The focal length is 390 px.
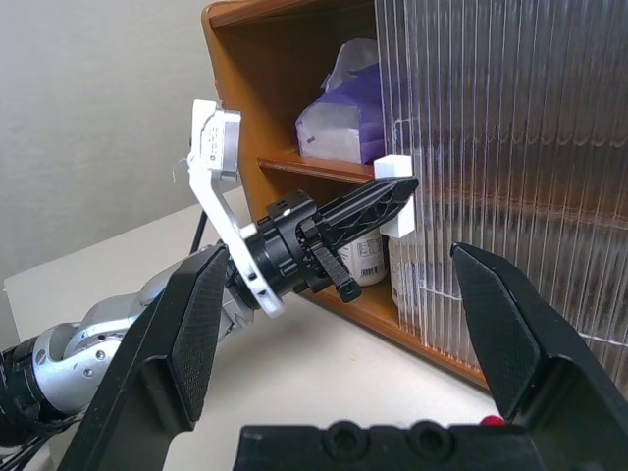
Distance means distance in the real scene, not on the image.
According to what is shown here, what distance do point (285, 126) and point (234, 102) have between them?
0.064 m

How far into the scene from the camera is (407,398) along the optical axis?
0.999ft

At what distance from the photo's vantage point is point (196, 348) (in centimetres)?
8.2

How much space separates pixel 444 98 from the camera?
22.2 centimetres

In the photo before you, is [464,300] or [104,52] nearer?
[464,300]

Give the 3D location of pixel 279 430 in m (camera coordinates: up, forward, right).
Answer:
(-0.032, 0.063, -0.005)

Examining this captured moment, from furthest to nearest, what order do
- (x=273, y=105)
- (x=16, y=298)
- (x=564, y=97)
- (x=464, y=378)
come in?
(x=16, y=298)
(x=273, y=105)
(x=464, y=378)
(x=564, y=97)

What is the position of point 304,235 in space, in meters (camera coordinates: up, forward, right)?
(0.000, 0.220, -0.002)

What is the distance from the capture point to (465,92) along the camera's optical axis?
212mm

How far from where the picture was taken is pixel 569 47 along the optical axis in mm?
171

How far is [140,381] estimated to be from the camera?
6.7cm

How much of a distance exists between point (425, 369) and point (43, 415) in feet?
0.895

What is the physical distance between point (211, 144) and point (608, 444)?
0.198 metres

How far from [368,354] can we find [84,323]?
8.99 inches

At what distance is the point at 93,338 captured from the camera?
0.762 ft

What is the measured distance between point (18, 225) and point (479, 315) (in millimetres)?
1088

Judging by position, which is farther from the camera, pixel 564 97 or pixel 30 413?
pixel 30 413

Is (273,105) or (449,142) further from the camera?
(273,105)

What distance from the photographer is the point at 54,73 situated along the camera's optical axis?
863 mm

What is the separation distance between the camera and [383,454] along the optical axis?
0.198ft

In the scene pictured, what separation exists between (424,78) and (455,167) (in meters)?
0.055

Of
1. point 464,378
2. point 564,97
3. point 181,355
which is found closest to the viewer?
point 181,355

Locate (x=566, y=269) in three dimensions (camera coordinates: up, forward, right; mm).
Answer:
(-19, 212, 142)
